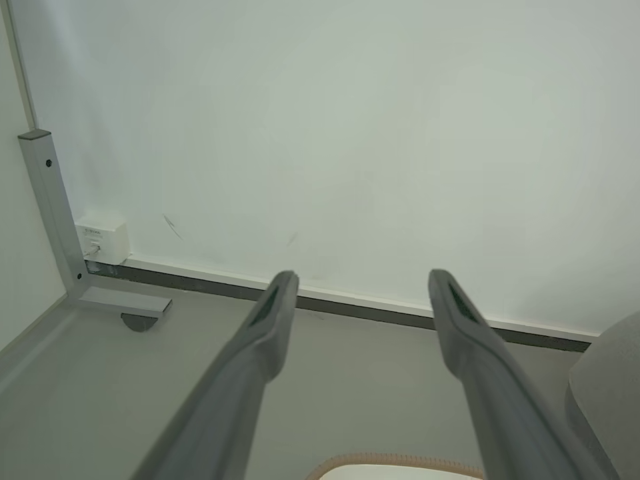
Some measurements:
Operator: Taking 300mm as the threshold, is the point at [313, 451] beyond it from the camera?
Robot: Yes.
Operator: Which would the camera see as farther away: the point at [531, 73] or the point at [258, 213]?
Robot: point at [258, 213]
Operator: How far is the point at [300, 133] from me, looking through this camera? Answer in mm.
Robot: 614
